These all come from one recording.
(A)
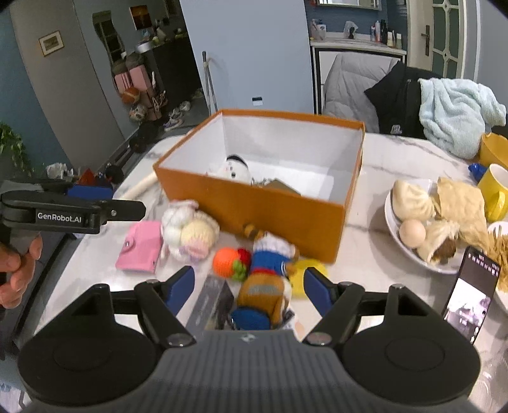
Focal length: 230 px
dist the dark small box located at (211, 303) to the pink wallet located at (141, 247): 18.8 centimeters.
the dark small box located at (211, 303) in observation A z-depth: 24.6 centimeters.
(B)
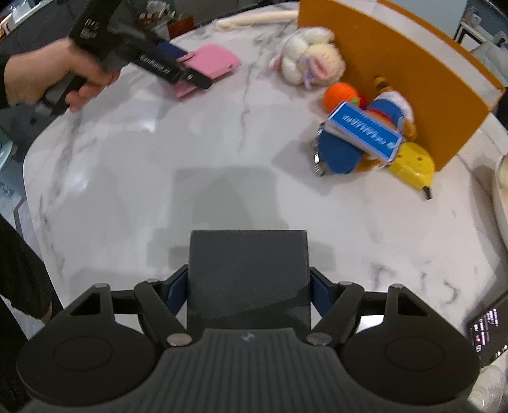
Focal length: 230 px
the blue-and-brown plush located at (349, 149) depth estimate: 17.5 centimeters.
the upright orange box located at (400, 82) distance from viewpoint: 19.9 centimeters.
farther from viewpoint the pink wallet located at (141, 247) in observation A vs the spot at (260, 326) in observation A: The pink wallet located at (141, 247) in observation A.
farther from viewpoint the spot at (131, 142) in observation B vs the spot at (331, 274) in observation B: The spot at (131, 142) in observation B.
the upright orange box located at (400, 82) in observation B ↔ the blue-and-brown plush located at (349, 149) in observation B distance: 13.4 centimeters.
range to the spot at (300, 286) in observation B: 11.5 centimeters.
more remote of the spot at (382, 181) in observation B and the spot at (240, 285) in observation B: The spot at (382, 181) in observation B.
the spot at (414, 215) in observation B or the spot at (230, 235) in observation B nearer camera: The spot at (230, 235) in observation B.
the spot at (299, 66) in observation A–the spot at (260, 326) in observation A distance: 182.4 centimeters.
